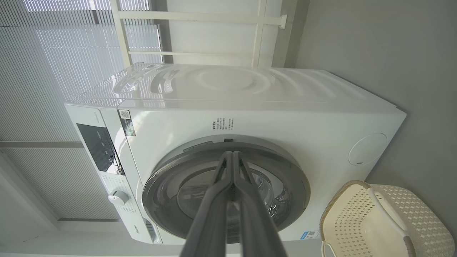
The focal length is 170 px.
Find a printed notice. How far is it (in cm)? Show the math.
Pixel: (222, 123)
Edge pixels: (212, 123), (233, 123)
Size in the image = 233 − 212 = 21 px
Actual size ≈ 4.6 cm
Distance from the camera = focal length × actual size / size in the image = 170 × 4.6 / 21 = 37.2 cm
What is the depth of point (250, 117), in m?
0.384
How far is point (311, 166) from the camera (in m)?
0.468
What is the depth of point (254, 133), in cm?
40.7
